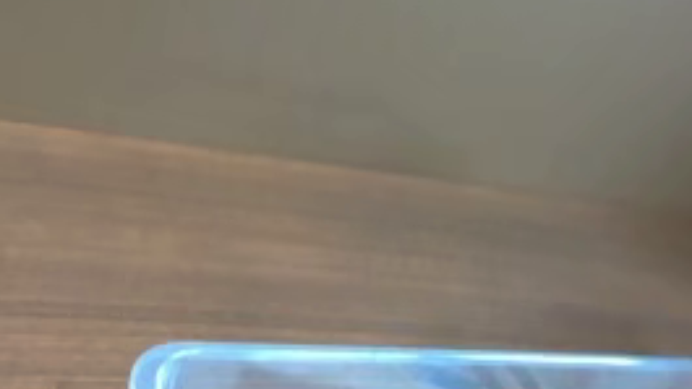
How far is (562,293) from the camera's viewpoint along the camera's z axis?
62.6cm

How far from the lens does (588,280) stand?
0.66 meters

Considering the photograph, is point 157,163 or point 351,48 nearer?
point 157,163

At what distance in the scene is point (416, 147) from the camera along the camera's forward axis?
718 mm

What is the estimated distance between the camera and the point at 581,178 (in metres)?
0.80

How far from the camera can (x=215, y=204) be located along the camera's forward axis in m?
0.57

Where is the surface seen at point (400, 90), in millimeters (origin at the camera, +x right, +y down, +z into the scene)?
(40, -82, 684)

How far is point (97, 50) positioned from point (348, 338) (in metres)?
0.27

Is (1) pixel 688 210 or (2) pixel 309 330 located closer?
(2) pixel 309 330

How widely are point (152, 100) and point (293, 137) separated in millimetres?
118

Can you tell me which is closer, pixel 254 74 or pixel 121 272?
pixel 121 272

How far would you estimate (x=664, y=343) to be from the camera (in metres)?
0.61

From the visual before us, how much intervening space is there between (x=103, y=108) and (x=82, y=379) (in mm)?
279

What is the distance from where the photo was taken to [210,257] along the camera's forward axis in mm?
511

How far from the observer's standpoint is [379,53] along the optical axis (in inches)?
26.00

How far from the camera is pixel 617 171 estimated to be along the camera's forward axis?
2.653 ft

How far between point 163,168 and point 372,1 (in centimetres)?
19.7

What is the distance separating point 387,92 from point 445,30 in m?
0.06

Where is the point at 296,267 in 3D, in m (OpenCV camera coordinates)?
(-0.033, 0.046, 0.535)

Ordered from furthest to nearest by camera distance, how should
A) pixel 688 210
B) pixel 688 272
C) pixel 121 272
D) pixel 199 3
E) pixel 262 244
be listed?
pixel 688 210 > pixel 688 272 > pixel 199 3 > pixel 262 244 > pixel 121 272

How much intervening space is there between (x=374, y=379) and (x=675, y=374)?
0.14m

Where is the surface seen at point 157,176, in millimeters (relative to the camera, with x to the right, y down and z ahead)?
(-133, -13, 586)

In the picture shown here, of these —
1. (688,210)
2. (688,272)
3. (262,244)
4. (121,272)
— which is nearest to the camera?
(121,272)
